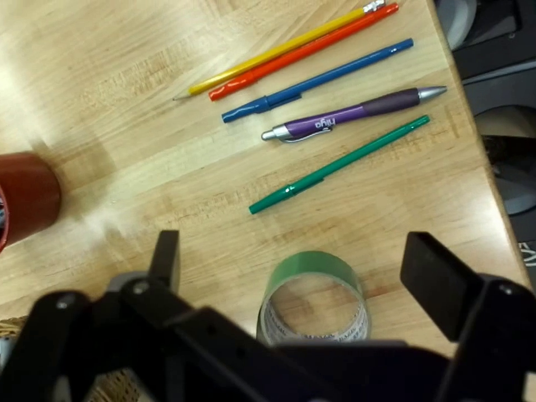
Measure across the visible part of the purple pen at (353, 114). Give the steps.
Actual size ≈ 13.6 cm
Edge pixels: (263, 140), (445, 89)
Size in pixels = √((445 − 263)² + (140 − 89)²) = 189 px
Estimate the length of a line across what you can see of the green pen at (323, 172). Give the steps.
Actual size ≈ 15.4 cm
Edge pixels: (250, 211), (429, 118)
Size in pixels = √((429 − 250)² + (211 − 118)²) = 202 px
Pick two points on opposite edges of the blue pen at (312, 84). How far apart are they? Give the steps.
Actual size ≈ 15.0 cm
Edge pixels: (223, 120), (412, 44)
Size in pixels = √((412 − 223)² + (120 − 44)²) = 204 px
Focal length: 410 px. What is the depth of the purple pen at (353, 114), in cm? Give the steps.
Distance from the camera = focal length × actual size / size in pixels = 410 × 13.6 / 189 = 29.5 cm
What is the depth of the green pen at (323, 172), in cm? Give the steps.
Distance from the camera = focal length × actual size / size in pixels = 410 × 15.4 / 202 = 31.3 cm
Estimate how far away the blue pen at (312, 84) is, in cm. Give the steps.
Distance from the camera = focal length × actual size / size in pixels = 410 × 15.0 / 204 = 30.1 cm
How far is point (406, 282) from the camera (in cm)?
15.9
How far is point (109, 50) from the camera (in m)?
0.356
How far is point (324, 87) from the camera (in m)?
0.322
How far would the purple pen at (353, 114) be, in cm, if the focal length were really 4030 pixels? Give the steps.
Distance from the camera = focal length × actual size / size in pixels = 4030 × 13.6 / 189 = 290.0 cm
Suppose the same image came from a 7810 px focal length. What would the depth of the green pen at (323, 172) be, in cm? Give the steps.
Distance from the camera = focal length × actual size / size in pixels = 7810 × 15.4 / 202 = 595.4 cm
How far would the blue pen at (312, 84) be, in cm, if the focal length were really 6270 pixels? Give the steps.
Distance from the camera = focal length × actual size / size in pixels = 6270 × 15.0 / 204 = 461.0 cm
